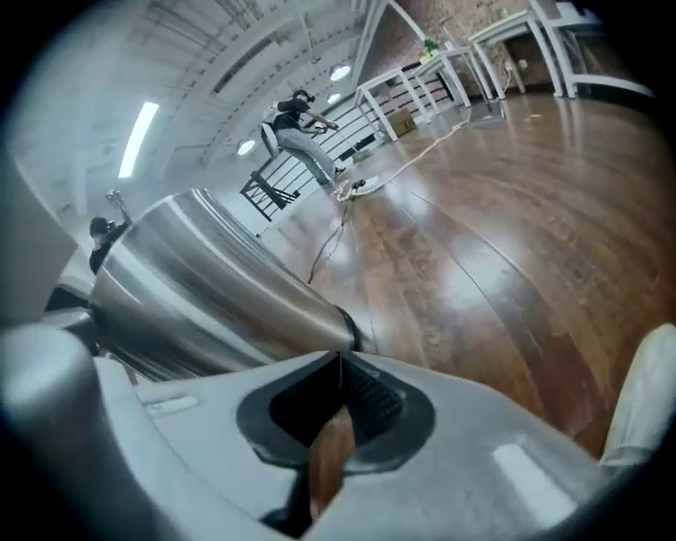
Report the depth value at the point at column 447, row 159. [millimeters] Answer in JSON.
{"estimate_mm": 464}
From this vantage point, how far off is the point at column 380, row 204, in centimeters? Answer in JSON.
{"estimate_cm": 53.3}
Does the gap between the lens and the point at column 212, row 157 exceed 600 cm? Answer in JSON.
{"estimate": false}
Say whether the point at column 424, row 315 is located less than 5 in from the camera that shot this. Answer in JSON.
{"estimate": false}
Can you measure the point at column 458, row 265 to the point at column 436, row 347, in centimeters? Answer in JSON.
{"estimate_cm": 13.3}
